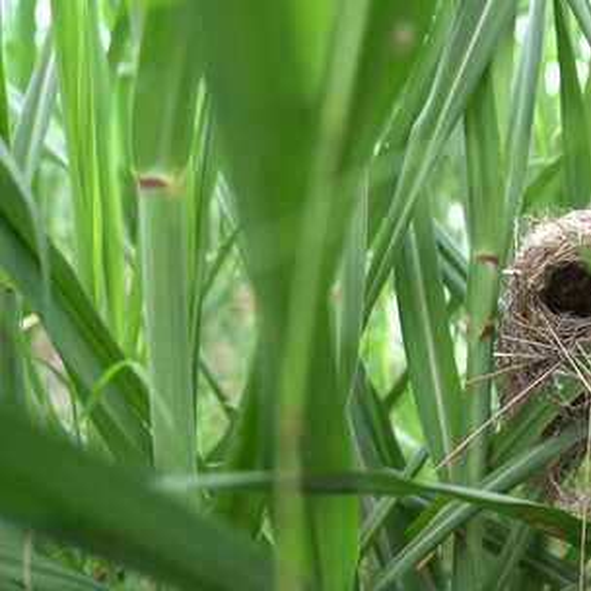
Query: what is distance of the green stalk near (483, 277) to the camera
In mm, please. A rough figure will do.
Result: 1022 mm
Query: How far do you reckon point (450, 418) is from the green stalk near (483, 277), in mm? A rough figure will do.
Result: 86 mm
Query: Is point (32, 457) more remote from the camera than point (173, 43)? Answer yes or no.
Result: no
Query: Who's closer to the camera, point (450, 418) or point (271, 70)?
Result: point (271, 70)
Query: Can you estimate how far point (271, 70) is from point (173, 43), in mm? A rough figure will do.
Result: 204 mm
